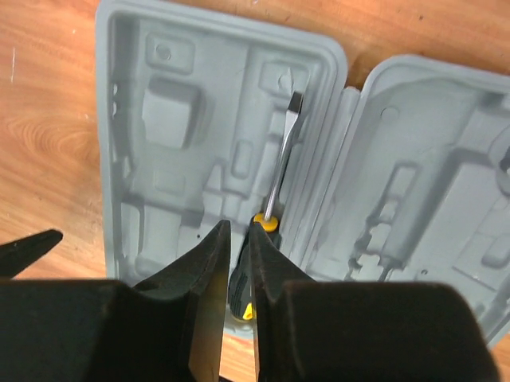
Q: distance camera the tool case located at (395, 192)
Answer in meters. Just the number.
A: 0.17
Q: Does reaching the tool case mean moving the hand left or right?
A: right
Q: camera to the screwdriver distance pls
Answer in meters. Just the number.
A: 0.20
